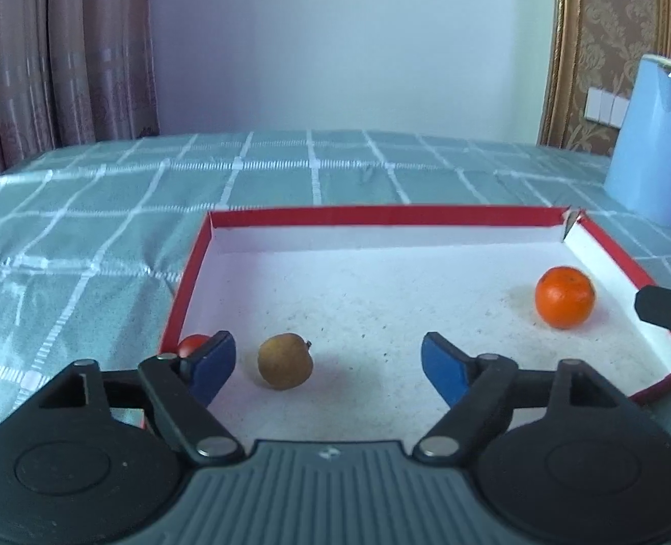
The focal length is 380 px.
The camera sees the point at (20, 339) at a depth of 18.2 centimeters.
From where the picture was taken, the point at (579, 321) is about 21.4 centimeters away.
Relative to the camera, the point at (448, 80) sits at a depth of 95.3 centimeters.
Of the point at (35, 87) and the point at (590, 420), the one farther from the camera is the point at (35, 87).
